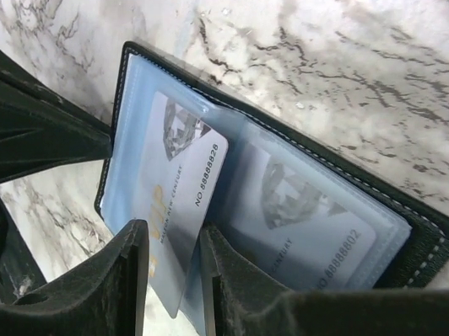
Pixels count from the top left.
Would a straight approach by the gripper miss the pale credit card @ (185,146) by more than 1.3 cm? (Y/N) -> Y.
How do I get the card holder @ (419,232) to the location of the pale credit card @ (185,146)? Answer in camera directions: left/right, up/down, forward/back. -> 6.3 cm to the left, then 2.7 cm up, then 4.6 cm forward.
